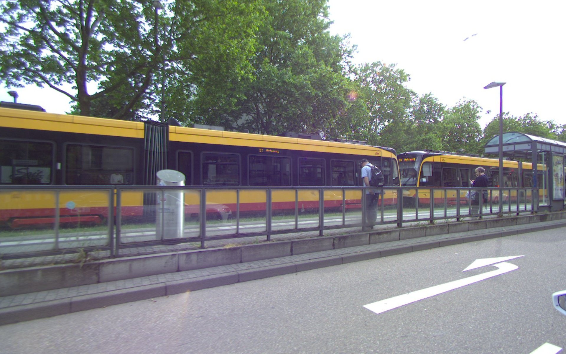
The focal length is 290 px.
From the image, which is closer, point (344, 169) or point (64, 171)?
point (64, 171)

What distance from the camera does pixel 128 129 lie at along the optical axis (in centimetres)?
920

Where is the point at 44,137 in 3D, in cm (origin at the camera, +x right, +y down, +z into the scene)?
(-680, -113, 821)

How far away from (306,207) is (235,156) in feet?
14.0

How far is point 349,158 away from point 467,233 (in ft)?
23.5

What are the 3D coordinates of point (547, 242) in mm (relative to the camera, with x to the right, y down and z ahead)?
(6352, 1476, 7032)

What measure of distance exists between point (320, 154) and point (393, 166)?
17.9 feet

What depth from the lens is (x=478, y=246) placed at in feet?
21.4

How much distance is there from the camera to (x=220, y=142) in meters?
10.8

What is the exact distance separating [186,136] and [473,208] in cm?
976

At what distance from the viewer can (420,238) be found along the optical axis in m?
6.60

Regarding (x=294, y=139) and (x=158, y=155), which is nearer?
(x=158, y=155)

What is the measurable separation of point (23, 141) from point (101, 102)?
2200 cm

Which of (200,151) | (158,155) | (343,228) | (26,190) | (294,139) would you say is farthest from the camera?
(294,139)

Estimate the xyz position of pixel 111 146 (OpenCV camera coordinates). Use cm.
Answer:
(-659, -118, 1100)

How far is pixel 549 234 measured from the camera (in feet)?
26.6

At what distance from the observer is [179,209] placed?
4.64 meters

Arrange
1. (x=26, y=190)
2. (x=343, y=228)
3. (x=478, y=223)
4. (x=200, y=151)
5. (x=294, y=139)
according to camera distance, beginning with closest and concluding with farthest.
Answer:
(x=343, y=228), (x=26, y=190), (x=478, y=223), (x=200, y=151), (x=294, y=139)

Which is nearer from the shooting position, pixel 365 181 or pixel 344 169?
pixel 365 181

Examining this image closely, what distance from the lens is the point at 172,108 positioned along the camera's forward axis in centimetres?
2836

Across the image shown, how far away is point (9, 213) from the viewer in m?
7.90

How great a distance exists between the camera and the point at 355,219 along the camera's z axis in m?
7.29

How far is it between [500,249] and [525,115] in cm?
7609
